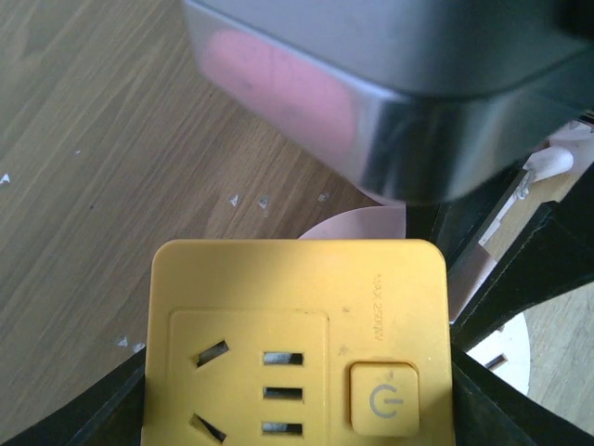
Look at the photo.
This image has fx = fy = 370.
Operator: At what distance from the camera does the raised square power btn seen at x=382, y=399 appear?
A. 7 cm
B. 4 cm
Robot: A. 7 cm
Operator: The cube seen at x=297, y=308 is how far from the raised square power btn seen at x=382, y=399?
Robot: 2 cm
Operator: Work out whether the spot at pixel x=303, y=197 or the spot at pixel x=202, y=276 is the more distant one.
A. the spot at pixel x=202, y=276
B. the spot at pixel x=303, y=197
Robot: B. the spot at pixel x=303, y=197
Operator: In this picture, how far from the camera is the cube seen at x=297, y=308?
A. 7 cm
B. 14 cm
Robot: A. 7 cm
